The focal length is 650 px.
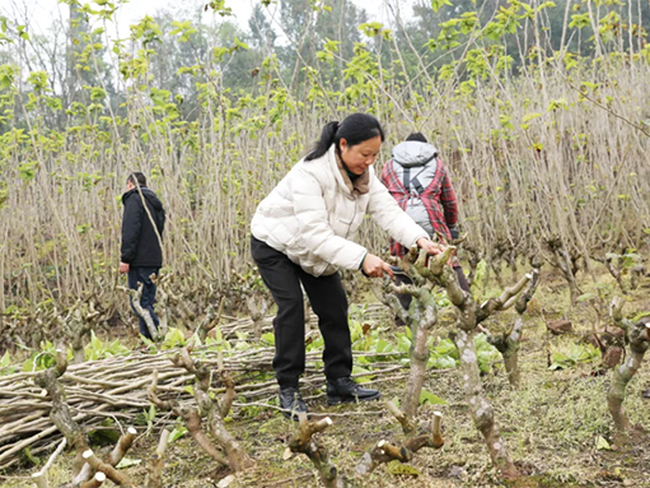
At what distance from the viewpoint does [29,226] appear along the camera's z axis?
652 centimetres

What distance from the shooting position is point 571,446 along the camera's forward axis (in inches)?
83.2

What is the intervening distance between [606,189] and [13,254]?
6025 millimetres

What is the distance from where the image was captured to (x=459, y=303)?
1.95m

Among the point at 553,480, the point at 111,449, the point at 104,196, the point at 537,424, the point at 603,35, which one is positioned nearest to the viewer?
the point at 553,480

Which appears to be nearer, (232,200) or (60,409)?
(60,409)

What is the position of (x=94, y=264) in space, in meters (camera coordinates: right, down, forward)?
(-2.34, 0.21, 6.65)

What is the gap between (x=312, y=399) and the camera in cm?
333

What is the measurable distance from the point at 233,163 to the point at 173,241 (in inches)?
56.0

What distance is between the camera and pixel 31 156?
24.7 feet

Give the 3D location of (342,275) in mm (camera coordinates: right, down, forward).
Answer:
(183, 325, 6638)

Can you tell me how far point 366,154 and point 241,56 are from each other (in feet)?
71.8

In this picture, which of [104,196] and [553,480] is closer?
[553,480]

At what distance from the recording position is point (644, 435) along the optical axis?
2.12 meters

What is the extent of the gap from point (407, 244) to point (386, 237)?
11.8 feet

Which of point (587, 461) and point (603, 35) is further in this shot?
point (603, 35)

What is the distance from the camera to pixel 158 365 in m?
3.25

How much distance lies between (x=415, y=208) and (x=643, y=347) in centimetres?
264

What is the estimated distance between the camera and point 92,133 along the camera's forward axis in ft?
21.6

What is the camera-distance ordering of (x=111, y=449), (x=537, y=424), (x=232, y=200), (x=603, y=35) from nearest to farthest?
(x=537, y=424), (x=111, y=449), (x=603, y=35), (x=232, y=200)

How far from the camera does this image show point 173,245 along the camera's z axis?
6.92m

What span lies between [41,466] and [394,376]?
5.72 ft

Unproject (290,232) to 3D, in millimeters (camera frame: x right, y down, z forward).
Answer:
(-152, -51, 2890)
